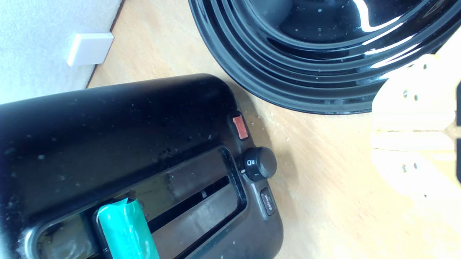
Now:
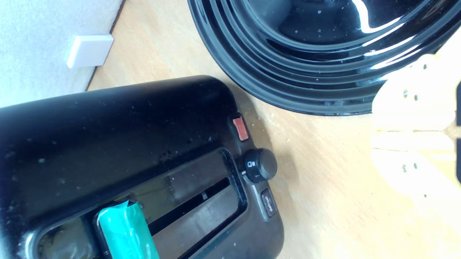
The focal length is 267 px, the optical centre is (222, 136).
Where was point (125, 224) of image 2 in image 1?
[124, 221]
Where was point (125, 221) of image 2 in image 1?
[125, 218]
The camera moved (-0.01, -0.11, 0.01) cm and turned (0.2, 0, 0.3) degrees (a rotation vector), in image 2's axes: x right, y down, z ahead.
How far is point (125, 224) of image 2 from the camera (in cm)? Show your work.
Match in image 1: (124, 221)
Lens distortion: small
With the camera's turn undone = (124, 221) rotated by (-0.2, 0, -0.3) degrees = (124, 223)
Parallax in x = 124 - 125 = -1 px, too small to triangulate
Depth by eye: about 18.1 cm
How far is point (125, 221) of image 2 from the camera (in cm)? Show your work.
Match in image 1: (125, 218)
Lens distortion: small
With the camera's turn undone = (125, 218) rotated by (-0.2, 0, -0.3) degrees = (125, 220)
Parallax in y = 220 - 221 = -1 px, too small to triangulate
Depth by eye: about 18.1 cm
